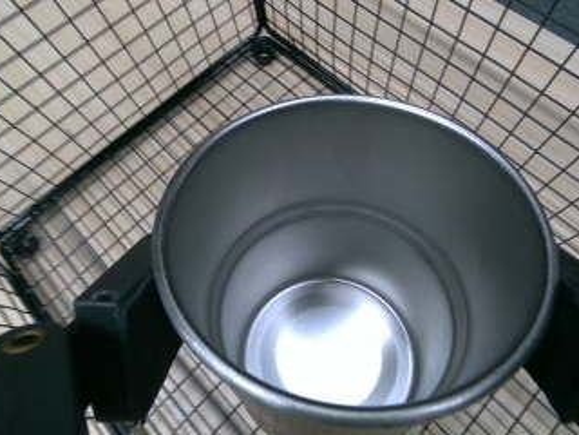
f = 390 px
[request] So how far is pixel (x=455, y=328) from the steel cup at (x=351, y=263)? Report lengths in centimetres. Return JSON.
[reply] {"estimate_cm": 4.4}
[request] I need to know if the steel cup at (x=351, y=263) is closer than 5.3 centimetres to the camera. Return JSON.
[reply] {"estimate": false}
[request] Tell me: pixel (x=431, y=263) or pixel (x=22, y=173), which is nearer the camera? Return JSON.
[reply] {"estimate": "pixel (x=431, y=263)"}
